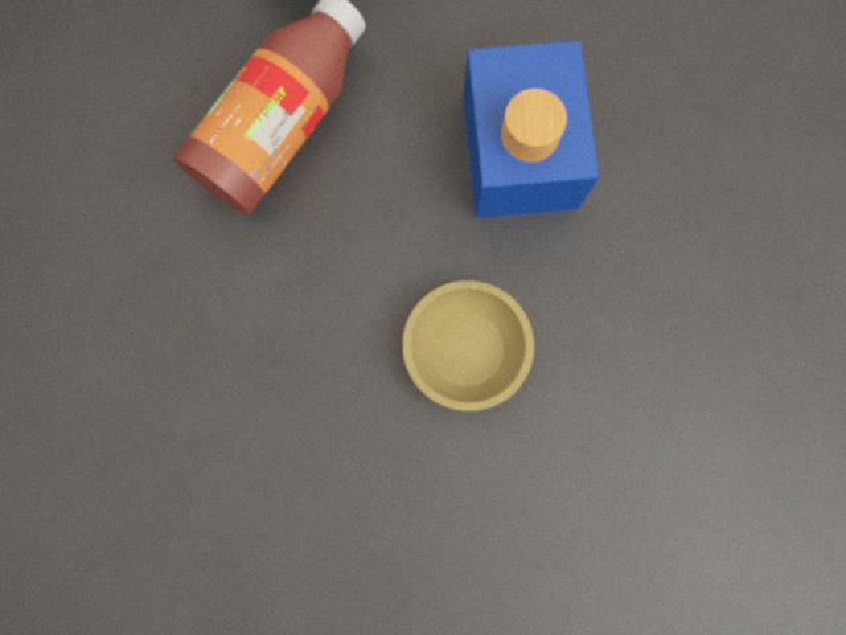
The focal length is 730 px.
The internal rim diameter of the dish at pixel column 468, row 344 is 6 cm.
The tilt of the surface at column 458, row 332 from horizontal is 0°.
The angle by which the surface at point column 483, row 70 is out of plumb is 90°.
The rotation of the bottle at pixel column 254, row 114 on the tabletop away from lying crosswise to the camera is 56°.
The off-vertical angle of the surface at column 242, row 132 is 75°.
